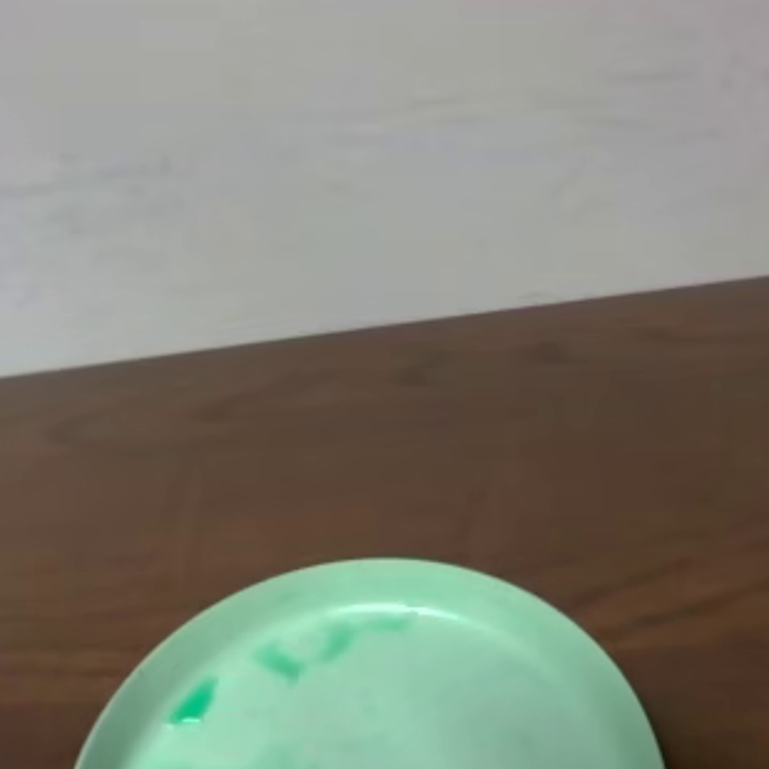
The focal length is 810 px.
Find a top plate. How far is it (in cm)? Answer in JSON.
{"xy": [374, 732], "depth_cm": 28.6}
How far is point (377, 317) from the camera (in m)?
0.616
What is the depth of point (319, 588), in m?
0.328
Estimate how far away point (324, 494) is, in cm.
43.9
